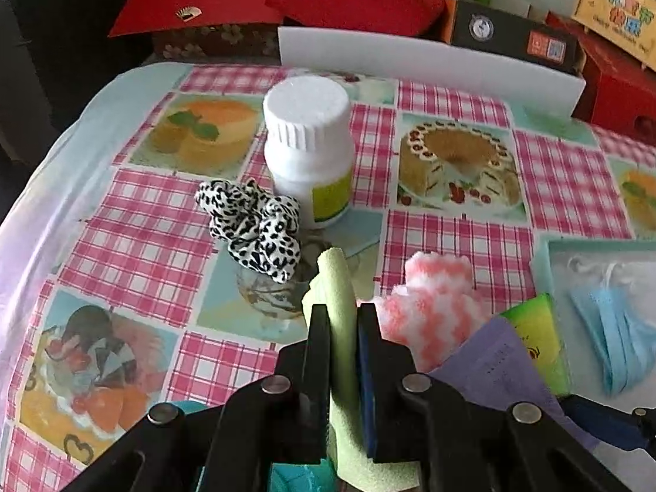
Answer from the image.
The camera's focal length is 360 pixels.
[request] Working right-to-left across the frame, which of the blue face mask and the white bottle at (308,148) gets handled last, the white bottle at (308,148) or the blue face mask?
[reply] the white bottle
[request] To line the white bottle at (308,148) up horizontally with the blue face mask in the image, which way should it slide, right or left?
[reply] right
